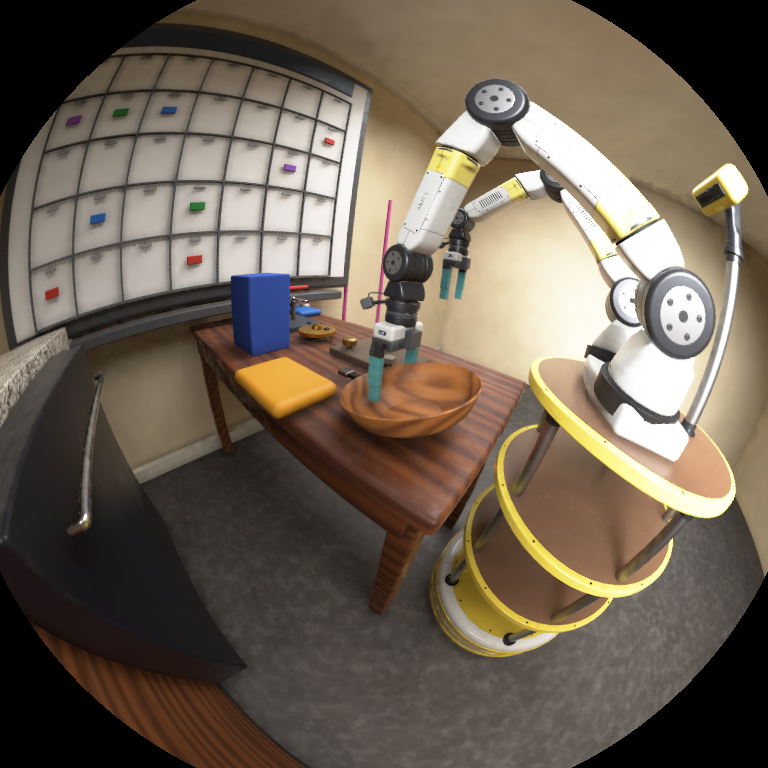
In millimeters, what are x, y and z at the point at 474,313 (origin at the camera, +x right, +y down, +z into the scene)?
(1107, -862, 2940)

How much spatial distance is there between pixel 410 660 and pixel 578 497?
76.2cm

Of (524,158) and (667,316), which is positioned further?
(524,158)

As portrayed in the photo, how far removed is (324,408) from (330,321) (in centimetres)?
75.6

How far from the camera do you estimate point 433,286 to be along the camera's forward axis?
271.8 centimetres

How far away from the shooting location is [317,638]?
1.803ft

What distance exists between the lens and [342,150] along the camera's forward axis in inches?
41.33

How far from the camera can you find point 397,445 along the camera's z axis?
0.428 meters

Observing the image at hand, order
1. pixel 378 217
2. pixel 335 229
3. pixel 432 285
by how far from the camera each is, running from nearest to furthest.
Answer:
pixel 335 229, pixel 378 217, pixel 432 285

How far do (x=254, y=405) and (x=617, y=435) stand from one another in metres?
0.763

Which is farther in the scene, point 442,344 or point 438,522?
point 442,344

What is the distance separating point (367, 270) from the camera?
1.858m

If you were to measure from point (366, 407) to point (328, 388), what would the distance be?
0.089 m

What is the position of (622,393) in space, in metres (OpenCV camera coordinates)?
(0.333, 0.013, 0.250)

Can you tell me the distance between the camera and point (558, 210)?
6.160 ft

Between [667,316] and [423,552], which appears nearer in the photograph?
[667,316]

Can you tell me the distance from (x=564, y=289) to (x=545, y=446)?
2.686 m

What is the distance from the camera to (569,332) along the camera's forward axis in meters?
2.269

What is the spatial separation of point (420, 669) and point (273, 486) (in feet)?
3.500

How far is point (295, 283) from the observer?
1.273 meters

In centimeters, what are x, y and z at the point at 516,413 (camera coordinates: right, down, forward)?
(119.4, 26.6, 210.3)

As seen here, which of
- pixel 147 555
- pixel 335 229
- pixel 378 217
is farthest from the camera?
pixel 378 217

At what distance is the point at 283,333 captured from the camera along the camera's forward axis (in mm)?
759
